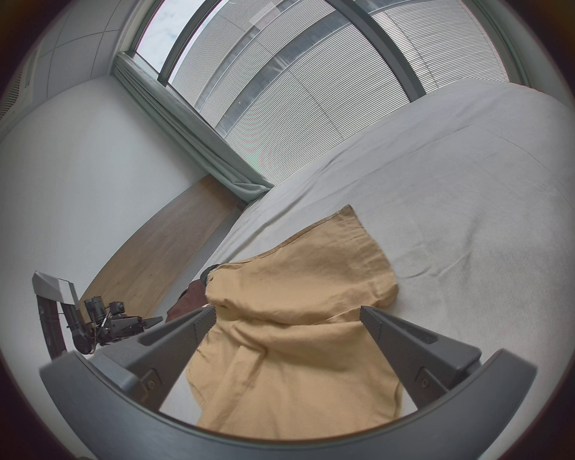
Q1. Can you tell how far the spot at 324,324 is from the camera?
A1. 5.8 inches.

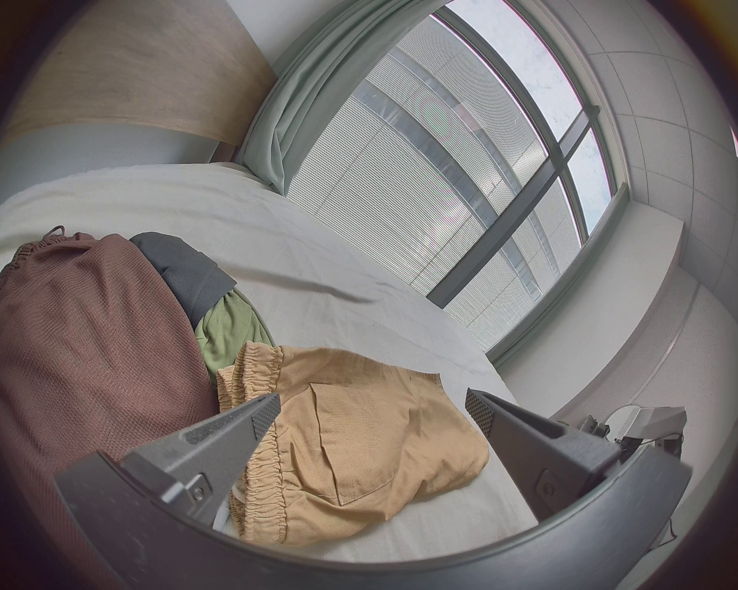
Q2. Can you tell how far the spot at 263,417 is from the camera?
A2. 2.8 inches.

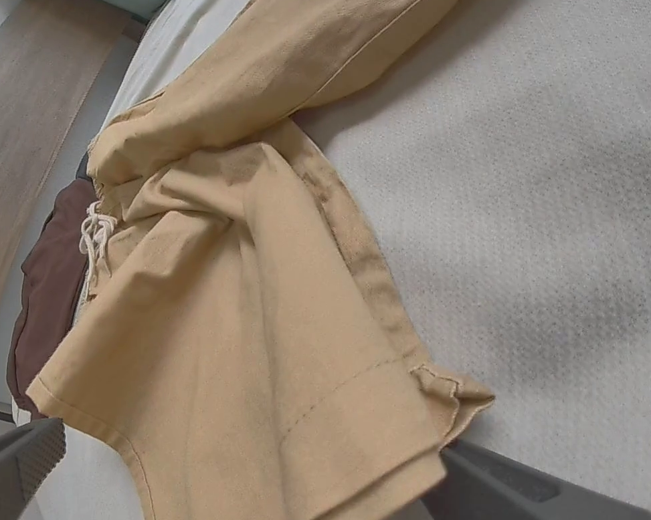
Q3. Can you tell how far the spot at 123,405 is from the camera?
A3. 7.1 inches.

